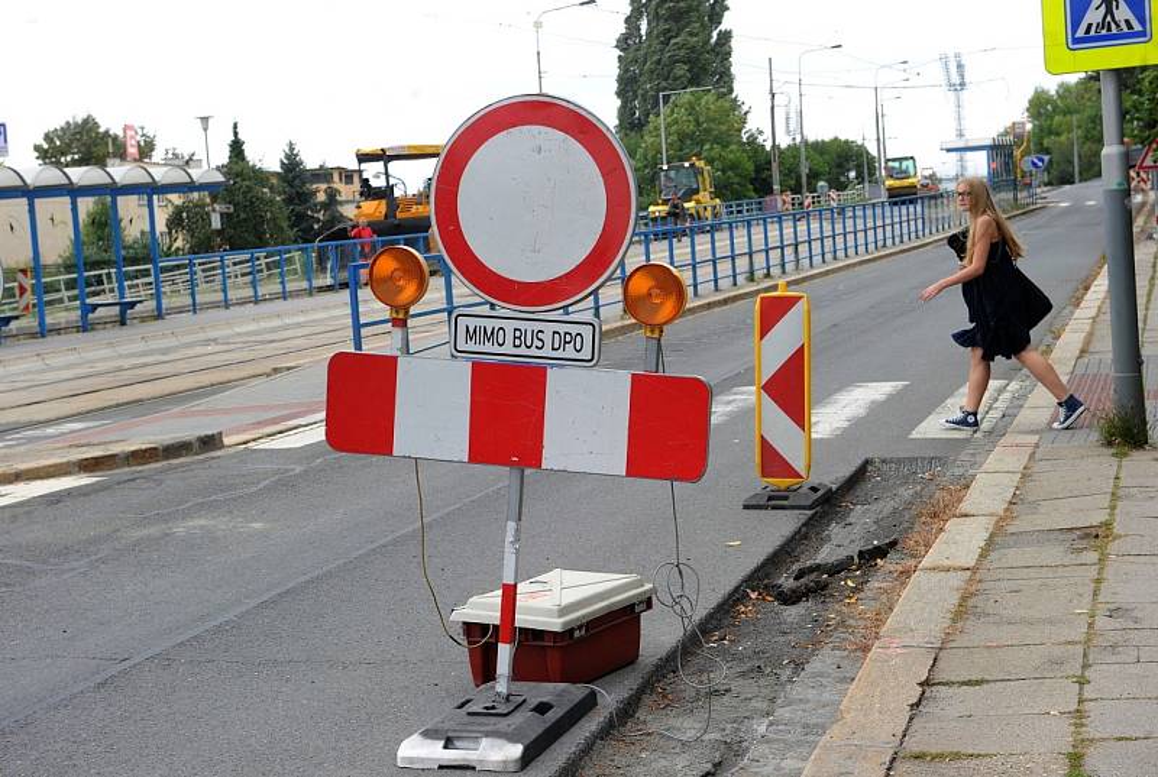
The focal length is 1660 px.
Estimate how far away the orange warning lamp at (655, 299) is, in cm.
467.6
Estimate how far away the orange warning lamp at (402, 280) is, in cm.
493.0
